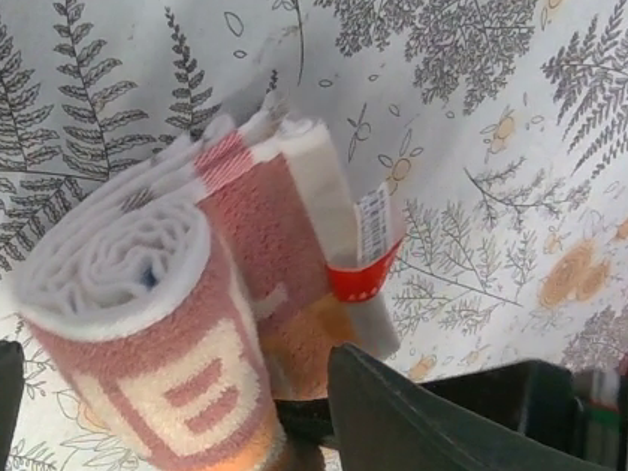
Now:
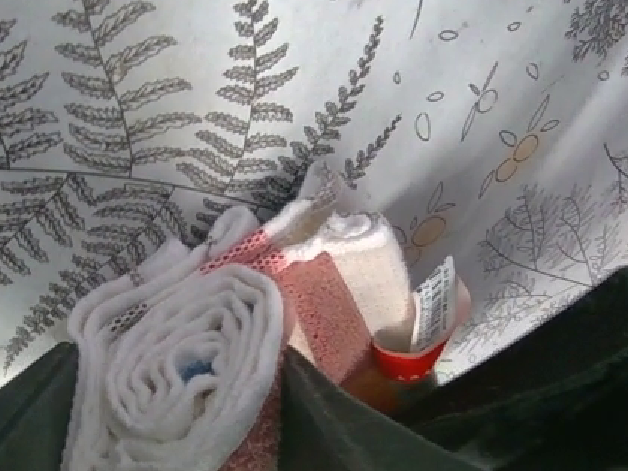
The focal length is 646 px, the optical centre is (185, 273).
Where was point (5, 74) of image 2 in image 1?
[26, 104]
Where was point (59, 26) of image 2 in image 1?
[61, 73]
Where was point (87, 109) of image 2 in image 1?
[78, 130]
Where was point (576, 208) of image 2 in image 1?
[454, 221]
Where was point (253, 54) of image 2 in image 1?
[189, 94]
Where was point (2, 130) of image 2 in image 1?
[22, 143]
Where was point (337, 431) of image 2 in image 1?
on the gripper
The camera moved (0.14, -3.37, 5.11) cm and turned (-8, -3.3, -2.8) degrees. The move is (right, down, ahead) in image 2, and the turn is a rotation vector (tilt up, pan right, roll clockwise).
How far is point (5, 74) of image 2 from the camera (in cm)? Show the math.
In image 1: (26, 104)
Lens distortion: small
With the camera's turn undone = (26, 104) rotated by (8, 3.3, 2.8) degrees = (69, -1)
Parallax in y = -1 − 74 = -75 px
Pixels from centre = -1 − 273 = -274 px
Depth = (focal length × move down − pixels from centre × move ahead) ÷ parallax = (646 × (-3.37) − (-274) × 5.11) ÷ (-75) = (-2177.02 − (-1400.14)) ÷ (-75) = -776.88 ÷ (-75) = 10.4 cm
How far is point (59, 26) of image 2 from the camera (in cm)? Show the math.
In image 1: (61, 73)
Lens distortion: small
With the camera's turn undone = (61, 73) rotated by (8, 3.3, 2.8) degrees = (106, -34)
Parallax in y = -34 − 26 = -60 px
Pixels from centre = -34 − 273 = -307 px
Depth = (focal length × move down − pixels from centre × move ahead) ÷ parallax = (646 × (-3.37) − (-307) × 5.11) ÷ (-60) = (-2177.02 − (-1568.77)) ÷ (-60) = -608.25 ÷ (-60) = 10.1 cm
